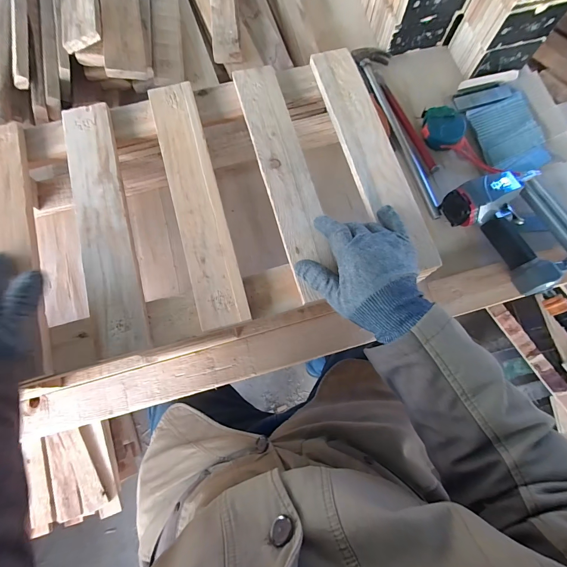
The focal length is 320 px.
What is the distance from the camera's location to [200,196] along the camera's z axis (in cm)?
41.1

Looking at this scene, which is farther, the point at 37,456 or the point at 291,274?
the point at 37,456

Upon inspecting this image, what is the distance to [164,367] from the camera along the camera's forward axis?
1.498 feet

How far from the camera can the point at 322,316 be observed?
0.476 meters

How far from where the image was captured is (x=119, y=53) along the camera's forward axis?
51.1 cm

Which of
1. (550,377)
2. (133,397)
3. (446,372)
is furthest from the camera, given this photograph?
(550,377)

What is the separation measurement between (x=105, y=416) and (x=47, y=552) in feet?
2.745

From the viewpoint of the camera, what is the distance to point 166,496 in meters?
0.449

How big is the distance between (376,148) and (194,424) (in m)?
0.505

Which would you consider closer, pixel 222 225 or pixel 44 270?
pixel 222 225

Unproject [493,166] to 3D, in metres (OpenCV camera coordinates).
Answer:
(0.366, -0.201, 0.568)

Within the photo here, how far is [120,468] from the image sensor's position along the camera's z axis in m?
0.892

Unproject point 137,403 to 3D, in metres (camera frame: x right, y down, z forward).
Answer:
(-0.211, 0.175, 0.445)

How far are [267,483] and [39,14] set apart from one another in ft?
2.624

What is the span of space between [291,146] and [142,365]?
376mm

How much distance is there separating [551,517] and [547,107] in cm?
67.1

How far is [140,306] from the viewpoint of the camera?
0.370 meters

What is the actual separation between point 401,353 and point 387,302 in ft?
0.177

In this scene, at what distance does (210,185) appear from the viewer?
0.415 metres

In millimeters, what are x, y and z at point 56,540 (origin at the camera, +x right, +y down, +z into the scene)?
(-662, 750, 872)

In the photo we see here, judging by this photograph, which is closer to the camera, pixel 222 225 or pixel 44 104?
pixel 222 225

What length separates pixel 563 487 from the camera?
0.273 m

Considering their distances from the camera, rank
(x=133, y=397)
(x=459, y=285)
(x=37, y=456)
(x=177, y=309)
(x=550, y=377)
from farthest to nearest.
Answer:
(x=550, y=377) > (x=37, y=456) > (x=459, y=285) > (x=133, y=397) > (x=177, y=309)
